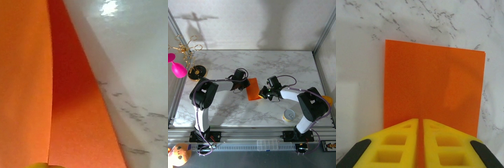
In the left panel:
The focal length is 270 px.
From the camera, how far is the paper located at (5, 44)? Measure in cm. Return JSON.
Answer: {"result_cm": 12.0}
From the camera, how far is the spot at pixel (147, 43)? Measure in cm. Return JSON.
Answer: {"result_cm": 8.3}
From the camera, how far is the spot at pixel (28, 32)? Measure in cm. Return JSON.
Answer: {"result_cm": 10.8}
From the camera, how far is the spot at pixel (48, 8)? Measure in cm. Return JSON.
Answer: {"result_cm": 9.8}
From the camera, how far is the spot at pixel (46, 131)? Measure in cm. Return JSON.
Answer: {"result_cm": 12.4}
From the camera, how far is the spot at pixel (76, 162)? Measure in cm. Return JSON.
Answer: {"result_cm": 11.8}
